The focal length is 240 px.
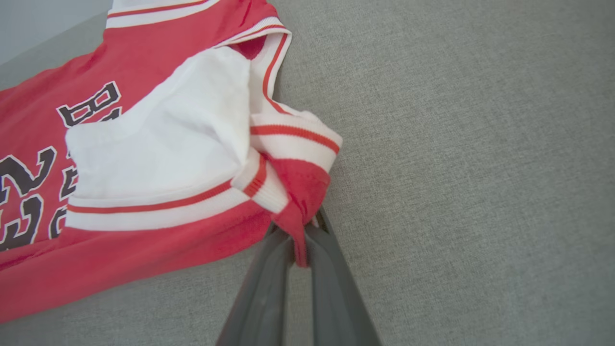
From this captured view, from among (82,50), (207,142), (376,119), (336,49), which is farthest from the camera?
(82,50)

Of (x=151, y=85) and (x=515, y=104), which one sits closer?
(x=515, y=104)

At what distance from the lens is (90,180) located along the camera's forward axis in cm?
14.9

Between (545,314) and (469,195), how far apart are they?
0.073 m

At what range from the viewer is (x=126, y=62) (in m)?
0.202

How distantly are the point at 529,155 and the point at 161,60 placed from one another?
27.8cm

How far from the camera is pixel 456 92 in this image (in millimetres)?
155

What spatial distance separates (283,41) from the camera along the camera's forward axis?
0.618 ft

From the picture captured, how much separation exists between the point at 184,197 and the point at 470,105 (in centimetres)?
18.7

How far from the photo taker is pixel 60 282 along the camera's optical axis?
146 millimetres

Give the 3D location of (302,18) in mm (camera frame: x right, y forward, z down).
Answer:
(-5, 197, -146)

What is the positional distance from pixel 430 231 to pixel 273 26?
19.0 centimetres

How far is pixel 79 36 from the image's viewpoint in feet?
0.863

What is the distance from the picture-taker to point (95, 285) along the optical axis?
14.7 centimetres

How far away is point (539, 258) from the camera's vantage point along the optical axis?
0.124 metres

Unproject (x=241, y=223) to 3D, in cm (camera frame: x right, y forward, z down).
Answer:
(-4.0, 14.1, 1.9)

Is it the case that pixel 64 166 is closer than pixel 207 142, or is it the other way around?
pixel 207 142
